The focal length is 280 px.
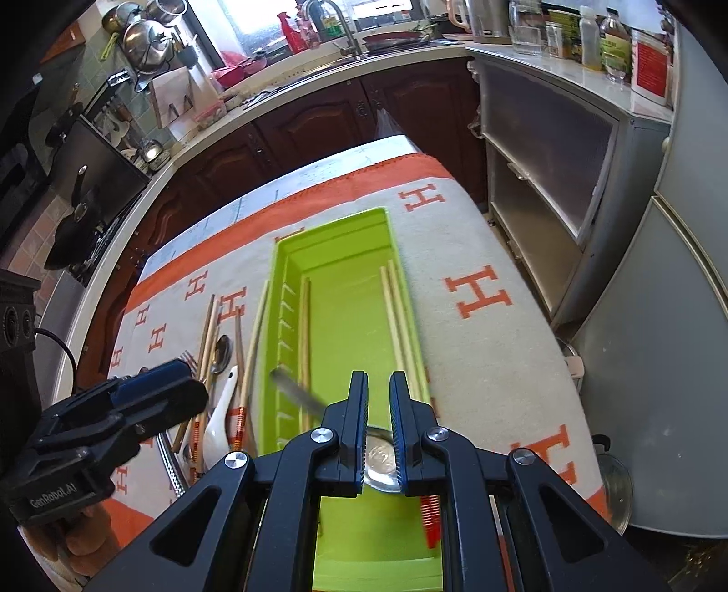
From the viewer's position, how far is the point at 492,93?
576 mm

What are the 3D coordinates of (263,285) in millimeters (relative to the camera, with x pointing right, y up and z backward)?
(-136, 33, -314)

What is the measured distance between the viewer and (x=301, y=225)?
1.159 ft

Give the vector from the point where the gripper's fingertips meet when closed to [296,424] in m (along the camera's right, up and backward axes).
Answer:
(-0.064, -0.052, -0.074)

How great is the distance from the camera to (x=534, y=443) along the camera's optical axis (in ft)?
0.516

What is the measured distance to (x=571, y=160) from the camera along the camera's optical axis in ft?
1.320

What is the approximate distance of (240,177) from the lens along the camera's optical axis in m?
0.849

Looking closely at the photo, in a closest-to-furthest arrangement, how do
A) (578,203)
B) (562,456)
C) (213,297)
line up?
(562,456) < (213,297) < (578,203)

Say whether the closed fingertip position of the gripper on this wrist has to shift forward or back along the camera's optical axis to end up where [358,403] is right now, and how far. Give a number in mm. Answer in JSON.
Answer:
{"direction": "back", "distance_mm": 32}

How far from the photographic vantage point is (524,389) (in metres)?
0.180

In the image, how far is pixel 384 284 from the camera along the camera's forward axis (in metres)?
0.258

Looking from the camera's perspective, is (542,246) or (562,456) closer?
(562,456)

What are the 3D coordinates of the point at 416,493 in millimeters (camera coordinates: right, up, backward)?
(11, -52, -68)

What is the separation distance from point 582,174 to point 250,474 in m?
0.628

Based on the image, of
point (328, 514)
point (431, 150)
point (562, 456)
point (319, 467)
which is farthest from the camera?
point (431, 150)

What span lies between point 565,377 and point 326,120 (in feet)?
3.062

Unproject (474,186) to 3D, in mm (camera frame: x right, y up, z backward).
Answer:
(403, 520, -1020)

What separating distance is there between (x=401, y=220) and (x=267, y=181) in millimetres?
815

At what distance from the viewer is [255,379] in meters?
0.250

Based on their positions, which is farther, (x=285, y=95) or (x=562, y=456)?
(x=285, y=95)

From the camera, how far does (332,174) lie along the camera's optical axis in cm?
41.5

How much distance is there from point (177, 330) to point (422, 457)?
0.396 metres

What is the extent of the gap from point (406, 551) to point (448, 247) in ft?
0.874

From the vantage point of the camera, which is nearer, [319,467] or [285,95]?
[319,467]

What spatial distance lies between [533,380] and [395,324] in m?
0.121

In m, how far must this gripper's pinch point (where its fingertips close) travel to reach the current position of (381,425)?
0.082

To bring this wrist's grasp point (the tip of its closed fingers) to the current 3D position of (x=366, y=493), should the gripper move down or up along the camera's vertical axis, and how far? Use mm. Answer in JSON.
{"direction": "down", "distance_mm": 94}
